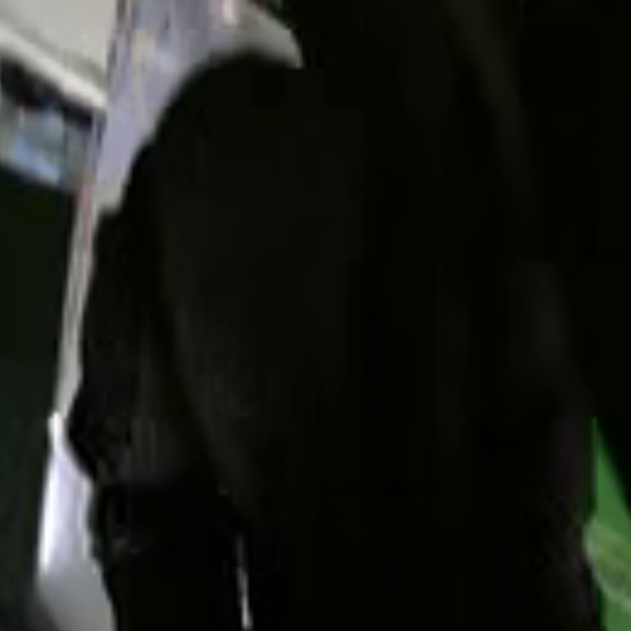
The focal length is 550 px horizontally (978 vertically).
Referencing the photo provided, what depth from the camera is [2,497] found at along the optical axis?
31.27 inches

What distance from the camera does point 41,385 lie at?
0.82 metres

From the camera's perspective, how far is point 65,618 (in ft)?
10.66

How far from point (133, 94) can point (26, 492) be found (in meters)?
2.29

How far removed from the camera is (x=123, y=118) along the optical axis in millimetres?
2967

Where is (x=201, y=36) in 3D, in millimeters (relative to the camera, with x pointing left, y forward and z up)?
(534, 2689, 747)

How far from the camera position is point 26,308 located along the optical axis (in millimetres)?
795

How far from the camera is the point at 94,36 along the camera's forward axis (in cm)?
204.4

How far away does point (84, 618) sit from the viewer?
3.18 m

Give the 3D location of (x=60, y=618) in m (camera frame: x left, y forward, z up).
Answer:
(1.453, 3.271, -0.983)

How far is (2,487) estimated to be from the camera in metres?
0.79

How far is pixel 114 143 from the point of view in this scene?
3.02 meters

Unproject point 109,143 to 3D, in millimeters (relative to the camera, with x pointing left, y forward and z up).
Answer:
(1084, 3035, 514)
